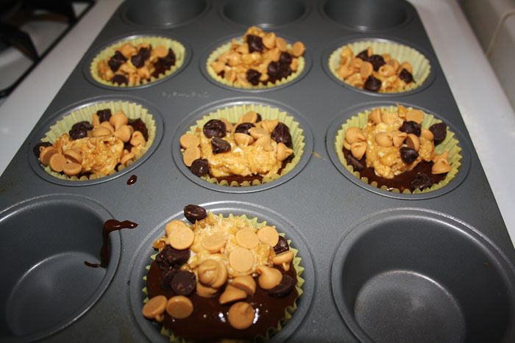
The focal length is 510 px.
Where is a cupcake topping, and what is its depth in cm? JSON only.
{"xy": [374, 71], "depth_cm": 31.1}
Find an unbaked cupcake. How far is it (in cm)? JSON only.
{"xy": [399, 149], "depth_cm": 25.9}
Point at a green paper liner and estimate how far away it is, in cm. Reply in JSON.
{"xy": [425, 123], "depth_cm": 28.2}
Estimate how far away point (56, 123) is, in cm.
28.4
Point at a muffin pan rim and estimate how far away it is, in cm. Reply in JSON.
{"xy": [385, 193], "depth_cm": 24.1}
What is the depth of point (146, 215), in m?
0.237
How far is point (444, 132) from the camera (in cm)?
26.3
